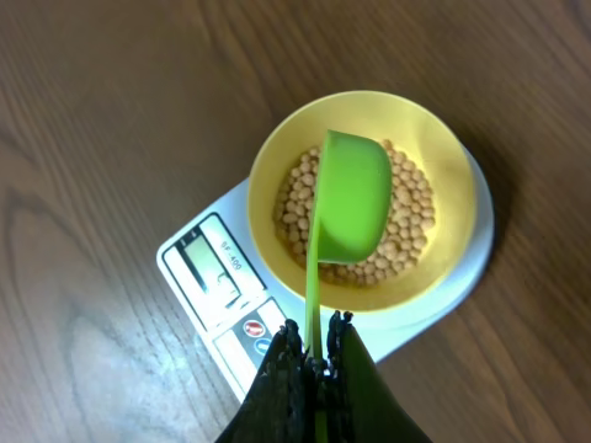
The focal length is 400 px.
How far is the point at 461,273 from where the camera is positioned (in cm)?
23.6

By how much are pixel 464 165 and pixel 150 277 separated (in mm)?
238

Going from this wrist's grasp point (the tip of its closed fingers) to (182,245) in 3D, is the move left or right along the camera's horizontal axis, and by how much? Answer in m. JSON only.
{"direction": "left", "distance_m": 0.083}

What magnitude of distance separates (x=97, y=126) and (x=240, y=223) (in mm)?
162

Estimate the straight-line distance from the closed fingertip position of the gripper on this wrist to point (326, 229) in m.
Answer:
0.039

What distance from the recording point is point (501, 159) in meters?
0.277

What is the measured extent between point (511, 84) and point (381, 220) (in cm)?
23.0

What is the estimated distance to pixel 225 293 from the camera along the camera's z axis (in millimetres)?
280

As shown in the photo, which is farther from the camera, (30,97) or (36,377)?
(30,97)

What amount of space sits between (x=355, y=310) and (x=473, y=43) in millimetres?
224

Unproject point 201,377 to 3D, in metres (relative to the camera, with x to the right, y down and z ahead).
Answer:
(-0.069, 0.114, 0.294)

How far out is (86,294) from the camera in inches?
12.54

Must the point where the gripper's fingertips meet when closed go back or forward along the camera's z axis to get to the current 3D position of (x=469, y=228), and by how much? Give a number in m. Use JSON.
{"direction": "forward", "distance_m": 0.097}

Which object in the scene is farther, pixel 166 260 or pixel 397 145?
pixel 166 260

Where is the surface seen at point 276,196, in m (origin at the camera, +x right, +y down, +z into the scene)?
(-0.011, -0.015, 0.240)

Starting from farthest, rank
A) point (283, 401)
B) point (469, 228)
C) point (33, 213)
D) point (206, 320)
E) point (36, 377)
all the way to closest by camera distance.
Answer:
point (33, 213)
point (36, 377)
point (206, 320)
point (469, 228)
point (283, 401)

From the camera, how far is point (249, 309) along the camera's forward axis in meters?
0.275

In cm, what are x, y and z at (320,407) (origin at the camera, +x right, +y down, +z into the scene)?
(0.4, 3.1, 6.7)

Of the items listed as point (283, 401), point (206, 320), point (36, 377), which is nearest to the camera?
point (283, 401)

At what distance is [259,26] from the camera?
0.324 meters

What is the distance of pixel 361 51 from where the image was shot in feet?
1.003

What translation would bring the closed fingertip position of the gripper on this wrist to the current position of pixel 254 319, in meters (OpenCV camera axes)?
(-0.030, 0.032, 0.178)

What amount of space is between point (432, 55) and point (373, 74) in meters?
0.046

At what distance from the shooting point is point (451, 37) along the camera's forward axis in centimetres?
29.5

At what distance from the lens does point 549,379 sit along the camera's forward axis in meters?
0.253

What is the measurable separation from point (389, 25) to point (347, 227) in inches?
9.81

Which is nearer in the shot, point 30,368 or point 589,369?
point 589,369
